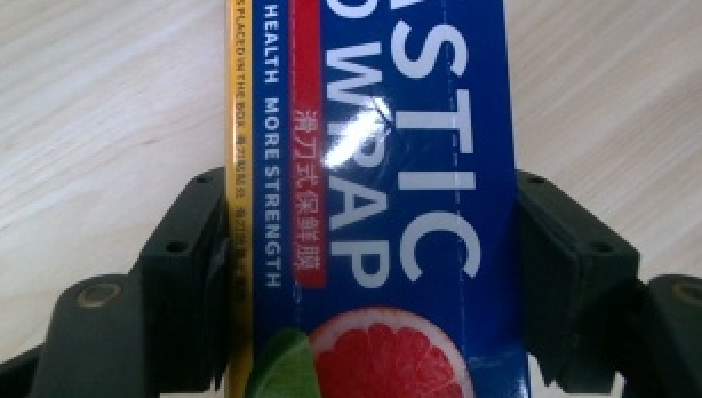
### What's the distance to pixel 74,14 from the camera position? [mm] Digits only.
155

### Tell me how far into the scene pixel 300,266 sits, measured from the camera. [mm] Digits only.
84

### What distance is there between pixel 300,266 and pixel 74,14? [mm] Digits only.
132

### Tell me the distance from the viewpoint to pixel 568,337. [mm] Digits only.
77

### What's the distance from my viewpoint to pixel 387,158? [mm] Digits only.
89

### From the camera's point of view, how much farther is pixel 213,49 than pixel 435,321? [mm] Digits only.
82

### Tell me the distance from the camera to pixel 586,314. [mm] Digits only.
75

